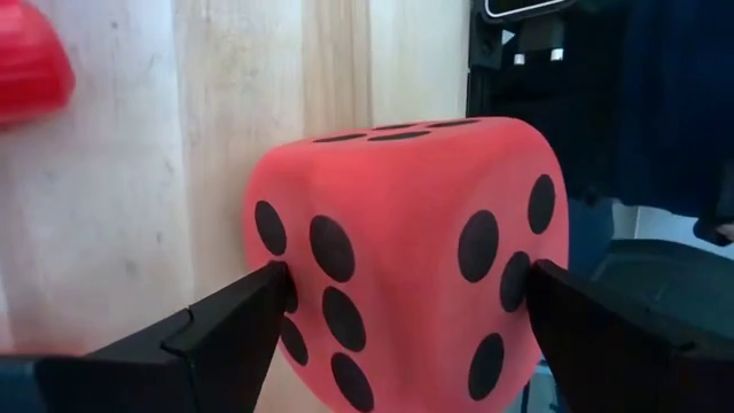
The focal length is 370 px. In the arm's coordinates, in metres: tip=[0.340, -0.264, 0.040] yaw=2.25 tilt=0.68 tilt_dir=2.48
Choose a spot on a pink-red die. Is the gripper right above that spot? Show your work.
Pink-red die: at (400, 258)
Spot straight below the gripper: (404, 274)
Error right in the picture ≈ -0.022 m
Error up in the picture ≈ 0.017 m
Picture right, in the arm's axes = (cos(yaw), sin(yaw)) = (cos(2.25), sin(2.25)) = (-0.628, 0.778)
Picture up, in the arm's axes = (-sin(yaw), cos(yaw)) = (-0.778, -0.628)
Move = error right * picture right + error up * picture up = -0.022 * (-0.628, 0.778) + 0.017 * (-0.778, -0.628) = (0.001, -0.028) m
Target = tip + move = (0.340, -0.264) + (0.001, -0.028) = (0.341, -0.292) m
Length of the move = sqrt(0.001^2 + (-0.028)^2) = 0.028 m
Lined up (within 0.02 m)? 0.028 >= 0.02, so no
